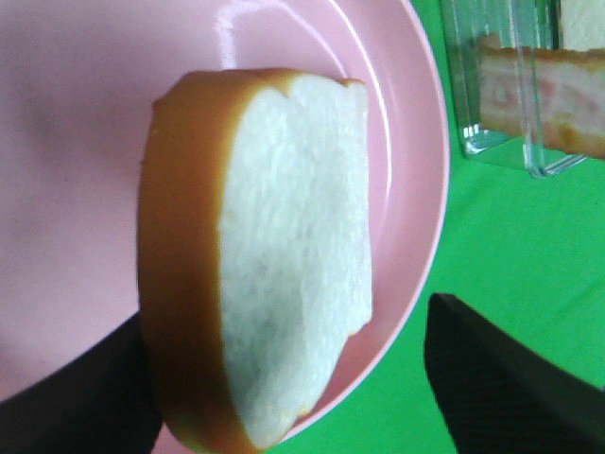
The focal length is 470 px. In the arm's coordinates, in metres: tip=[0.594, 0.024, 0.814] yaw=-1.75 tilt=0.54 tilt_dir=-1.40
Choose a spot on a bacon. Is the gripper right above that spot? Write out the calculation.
Bacon: at (570, 76)
Spot straight below the gripper: (200, 253)
Offset right in the picture ~ 0.140 m
Offset up in the picture ~ 0.073 m
Picture right, in the arm's axes = (cos(yaw), sin(yaw)) = (cos(-1.75), sin(-1.75)) = (-0.178, -0.984)
Picture up, in the arm's axes = (-sin(yaw), cos(yaw)) = (0.984, -0.178)
Move = offset right * picture right + offset up * picture up = 0.140 * (-0.178, -0.984) + 0.073 * (0.984, -0.178) = (0.047, -0.151) m
Goal = tip + move = (0.594, 0.024) + (0.047, -0.151) = (0.641, -0.127) m
Distance to move = sqrt(0.047**2 + (-0.151)**2) = 0.158 m
Lined up (within 0.02 m)? 0.158 >= 0.02, so no
